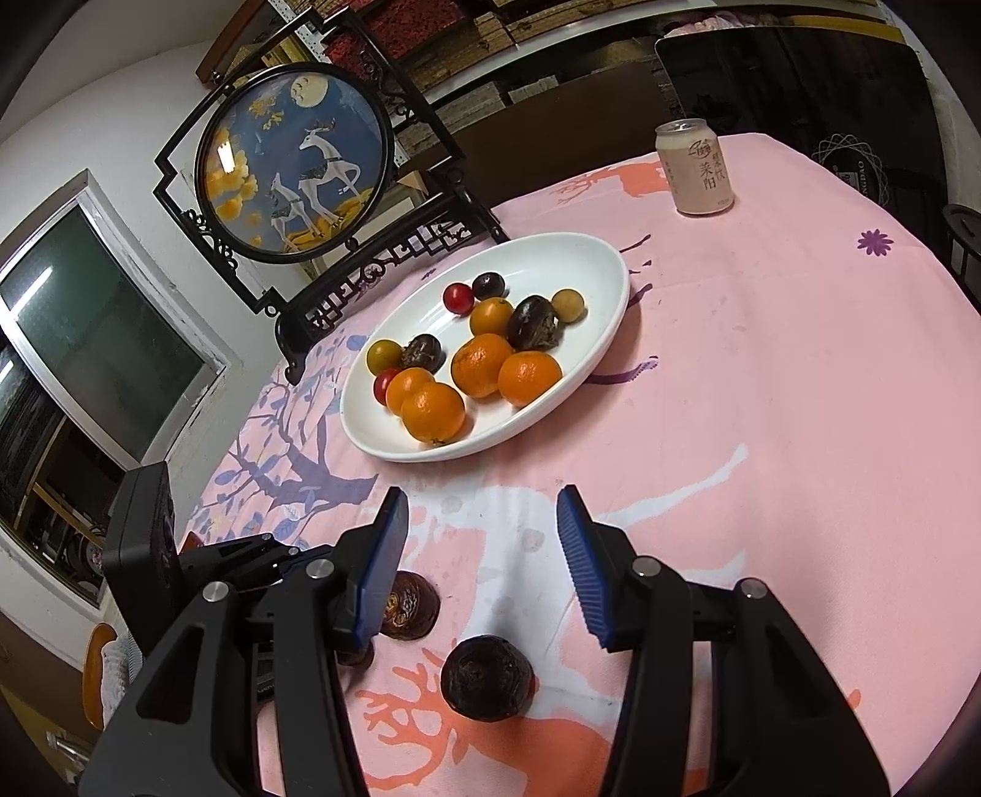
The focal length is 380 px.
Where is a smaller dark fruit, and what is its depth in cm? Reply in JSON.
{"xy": [423, 352], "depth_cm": 30.8}
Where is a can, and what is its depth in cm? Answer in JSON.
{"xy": [690, 151], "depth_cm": 24.1}
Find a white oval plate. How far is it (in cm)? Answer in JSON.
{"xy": [543, 264], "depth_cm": 33.5}
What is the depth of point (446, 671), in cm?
13.3
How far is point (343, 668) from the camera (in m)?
0.17
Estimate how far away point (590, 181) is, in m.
0.47
